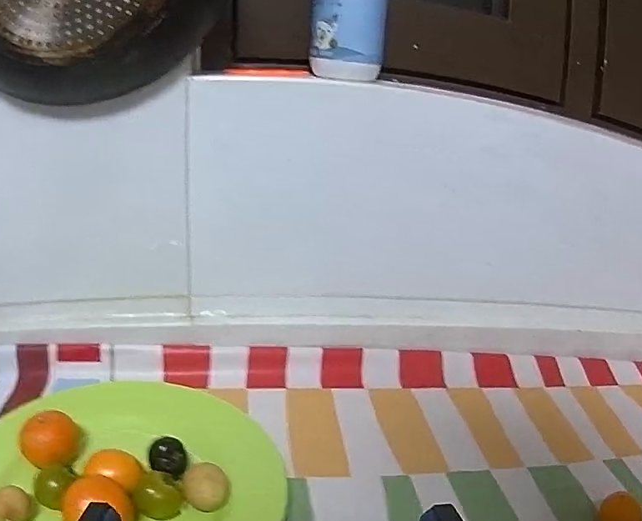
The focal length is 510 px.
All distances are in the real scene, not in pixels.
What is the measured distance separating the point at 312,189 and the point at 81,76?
201mm

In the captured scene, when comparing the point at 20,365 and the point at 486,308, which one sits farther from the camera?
the point at 486,308

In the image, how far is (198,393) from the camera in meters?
0.358

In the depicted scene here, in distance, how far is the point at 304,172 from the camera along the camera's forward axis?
410 mm

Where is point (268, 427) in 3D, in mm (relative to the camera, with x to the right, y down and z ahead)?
(-38, 122, 360)

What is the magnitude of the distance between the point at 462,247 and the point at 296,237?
0.495ft

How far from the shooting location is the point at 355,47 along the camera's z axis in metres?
0.391

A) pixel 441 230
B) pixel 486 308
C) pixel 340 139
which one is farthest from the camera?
pixel 486 308

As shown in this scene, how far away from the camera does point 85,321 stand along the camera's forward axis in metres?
0.408

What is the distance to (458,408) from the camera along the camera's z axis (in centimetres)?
40.5

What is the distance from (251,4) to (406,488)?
0.413 meters

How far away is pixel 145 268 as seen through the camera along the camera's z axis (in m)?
0.413

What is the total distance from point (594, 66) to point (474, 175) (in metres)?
0.229

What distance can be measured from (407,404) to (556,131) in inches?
11.23

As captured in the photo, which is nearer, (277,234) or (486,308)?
(277,234)

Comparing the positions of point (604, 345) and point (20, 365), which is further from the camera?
point (604, 345)

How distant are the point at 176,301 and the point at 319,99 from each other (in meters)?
0.207

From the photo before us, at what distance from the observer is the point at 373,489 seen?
306 millimetres

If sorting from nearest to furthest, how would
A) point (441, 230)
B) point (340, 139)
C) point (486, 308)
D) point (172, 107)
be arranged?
point (172, 107) < point (340, 139) < point (441, 230) < point (486, 308)

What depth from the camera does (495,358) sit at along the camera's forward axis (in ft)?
1.542

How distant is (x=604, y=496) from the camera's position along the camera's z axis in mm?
309

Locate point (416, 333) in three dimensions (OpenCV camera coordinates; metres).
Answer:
(0.087, 0.064, 0.457)

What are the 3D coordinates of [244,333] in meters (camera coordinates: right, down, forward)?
(-0.065, 0.061, 0.428)
